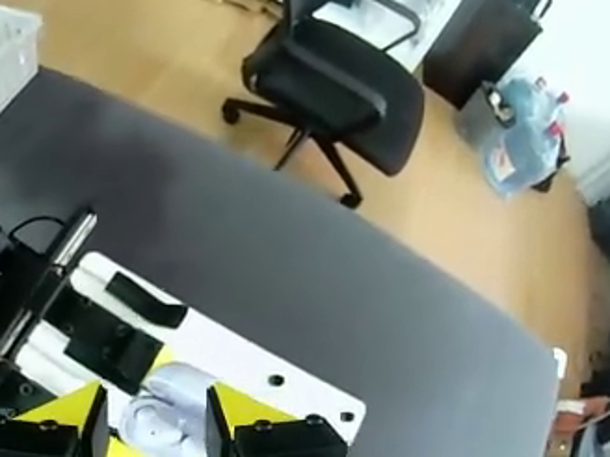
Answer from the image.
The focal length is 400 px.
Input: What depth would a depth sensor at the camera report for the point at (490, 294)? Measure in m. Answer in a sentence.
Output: Seen from the camera, the point at (490, 294) lies at a depth of 1.57 m.
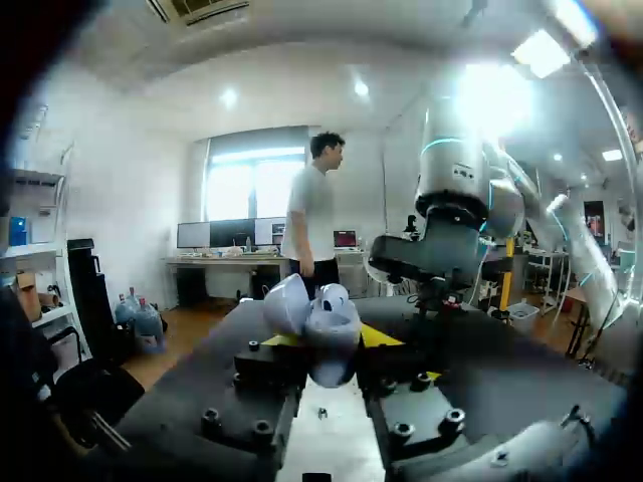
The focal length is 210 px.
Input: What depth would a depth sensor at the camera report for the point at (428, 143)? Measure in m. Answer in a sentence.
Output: Seen from the camera, the point at (428, 143) lies at a depth of 0.22 m.
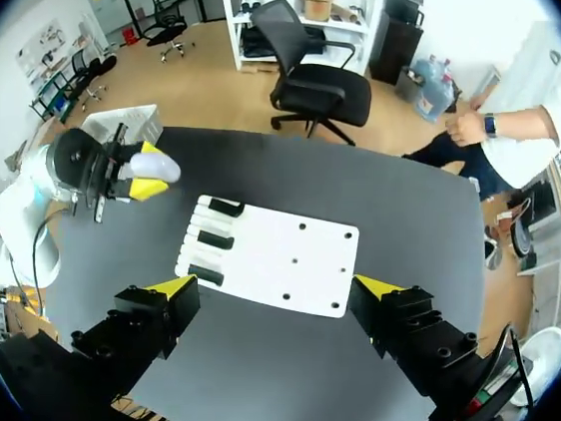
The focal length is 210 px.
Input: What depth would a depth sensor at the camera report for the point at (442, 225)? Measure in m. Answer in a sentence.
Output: Seen from the camera, the point at (442, 225) lies at a depth of 0.36 m.
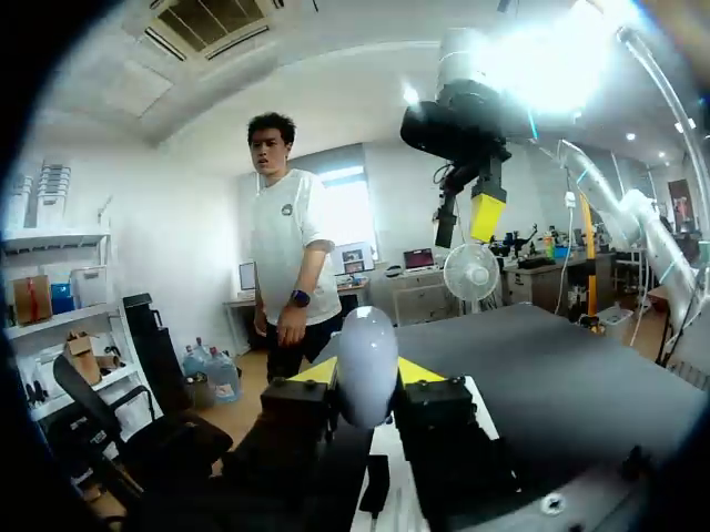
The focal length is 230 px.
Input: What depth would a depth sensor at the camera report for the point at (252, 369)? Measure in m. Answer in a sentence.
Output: Seen from the camera, the point at (252, 369) lies at a depth of 2.15 m.
